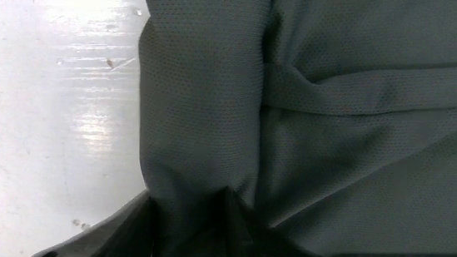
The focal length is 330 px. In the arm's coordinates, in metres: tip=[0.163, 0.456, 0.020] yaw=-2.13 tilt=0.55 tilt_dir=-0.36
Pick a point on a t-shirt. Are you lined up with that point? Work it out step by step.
T-shirt: at (328, 84)
Spot straight below the gripper: (189, 198)
Offset right in the picture ~ 0.055 m
Offset up in the picture ~ 0.051 m
Picture right, in the arm's axes = (cos(yaw), sin(yaw)) = (cos(-2.13), sin(-2.13)) = (-0.531, -0.848)
Picture up, in the arm's axes = (-sin(yaw), cos(yaw)) = (0.848, -0.531)
Move = offset right * picture right + offset up * picture up = 0.055 * (-0.531, -0.848) + 0.051 * (0.848, -0.531) = (0.014, -0.074) m
Target = tip + move = (0.163, 0.456) + (0.014, -0.074) = (0.177, 0.382) m
Distance to move = sqrt(0.014**2 + (-0.074)**2) = 0.075 m
Lined up (within 0.02 m)? 0.075 >= 0.02, so no
